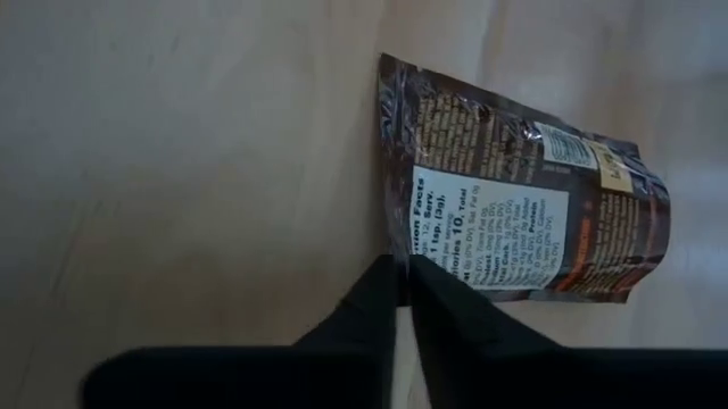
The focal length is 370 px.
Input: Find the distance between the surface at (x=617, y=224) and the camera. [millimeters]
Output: About 138 mm.
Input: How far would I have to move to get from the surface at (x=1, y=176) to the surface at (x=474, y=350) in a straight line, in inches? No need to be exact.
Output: About 4 in.
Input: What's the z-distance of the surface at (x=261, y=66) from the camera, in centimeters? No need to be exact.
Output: About 10 cm.
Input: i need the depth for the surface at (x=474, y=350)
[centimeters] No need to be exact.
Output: About 6 cm.
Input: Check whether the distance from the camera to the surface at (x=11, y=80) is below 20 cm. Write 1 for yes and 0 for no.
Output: 1
